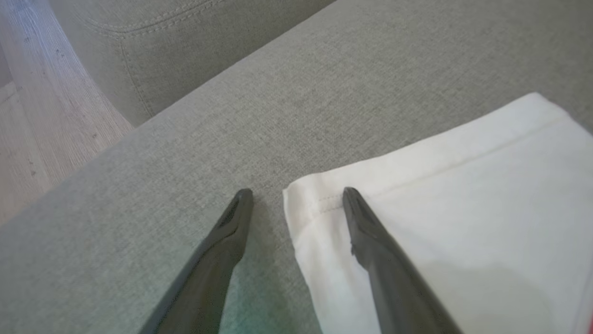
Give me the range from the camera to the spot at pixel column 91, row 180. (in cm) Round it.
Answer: ~12 centimeters
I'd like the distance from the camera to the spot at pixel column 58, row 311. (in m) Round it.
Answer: ~0.09 meters
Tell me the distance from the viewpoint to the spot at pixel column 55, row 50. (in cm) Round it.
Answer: ~64 centimeters
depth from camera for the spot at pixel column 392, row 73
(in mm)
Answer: ~134 millimeters
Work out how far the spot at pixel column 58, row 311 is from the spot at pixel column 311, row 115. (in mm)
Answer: ~150 millimeters
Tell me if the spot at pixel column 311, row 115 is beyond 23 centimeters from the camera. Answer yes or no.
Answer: No
